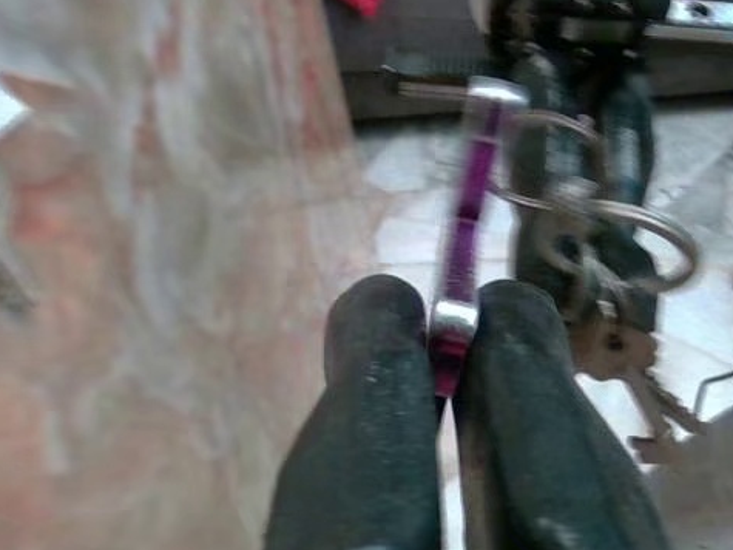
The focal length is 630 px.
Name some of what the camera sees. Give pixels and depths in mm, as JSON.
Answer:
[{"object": "purple carabiner", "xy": [468, 209], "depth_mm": 99}]

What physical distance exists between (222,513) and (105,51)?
0.222m

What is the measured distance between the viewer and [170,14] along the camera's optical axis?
35.3cm

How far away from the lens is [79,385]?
21.7cm

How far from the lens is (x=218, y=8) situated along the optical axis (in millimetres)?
430

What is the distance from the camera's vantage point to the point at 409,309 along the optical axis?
90 millimetres

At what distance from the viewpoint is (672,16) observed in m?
0.179

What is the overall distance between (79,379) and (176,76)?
0.193 meters

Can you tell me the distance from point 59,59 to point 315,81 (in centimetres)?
46.4

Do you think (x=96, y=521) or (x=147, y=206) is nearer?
(x=96, y=521)

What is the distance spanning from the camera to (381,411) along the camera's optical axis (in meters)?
0.066

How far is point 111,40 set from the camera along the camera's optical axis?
283 millimetres

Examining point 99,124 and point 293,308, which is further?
point 293,308

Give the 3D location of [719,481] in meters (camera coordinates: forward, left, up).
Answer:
(0.375, -0.219, -0.128)

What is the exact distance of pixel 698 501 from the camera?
38.6cm

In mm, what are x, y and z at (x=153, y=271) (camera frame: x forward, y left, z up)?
(284, 95, 1)

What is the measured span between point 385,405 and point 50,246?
18.6 centimetres

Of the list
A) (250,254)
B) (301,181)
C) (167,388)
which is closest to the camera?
(167,388)
